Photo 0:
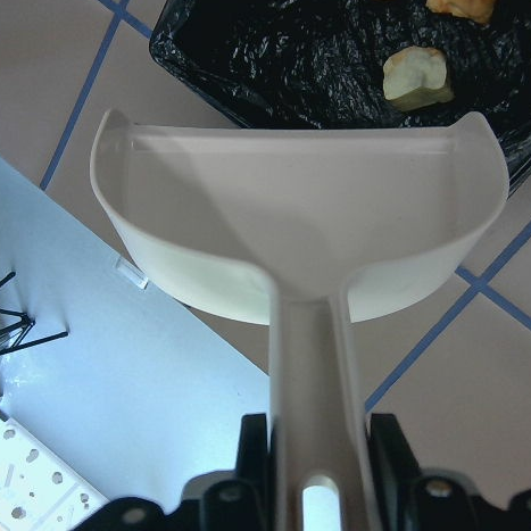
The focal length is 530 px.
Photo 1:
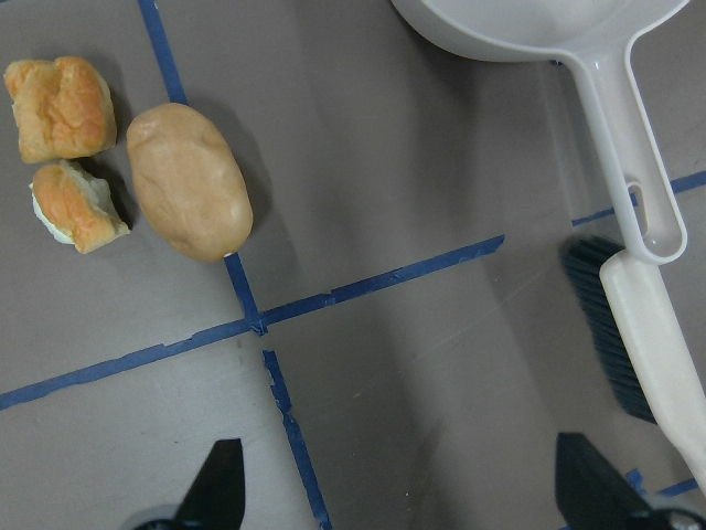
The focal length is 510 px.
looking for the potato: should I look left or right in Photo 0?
right

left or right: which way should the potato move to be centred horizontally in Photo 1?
right

